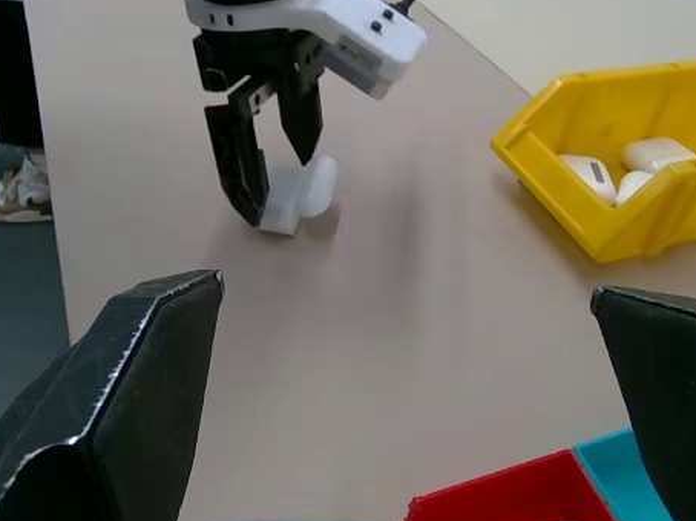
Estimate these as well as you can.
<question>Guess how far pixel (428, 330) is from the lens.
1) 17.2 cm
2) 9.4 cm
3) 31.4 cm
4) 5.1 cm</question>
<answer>3)</answer>
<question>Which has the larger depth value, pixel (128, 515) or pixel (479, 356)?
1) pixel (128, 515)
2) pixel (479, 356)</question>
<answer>2)</answer>
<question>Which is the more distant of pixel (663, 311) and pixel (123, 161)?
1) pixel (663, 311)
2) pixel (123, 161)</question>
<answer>2)</answer>
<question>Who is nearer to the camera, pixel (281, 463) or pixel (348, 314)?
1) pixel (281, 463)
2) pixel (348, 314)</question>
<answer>1)</answer>
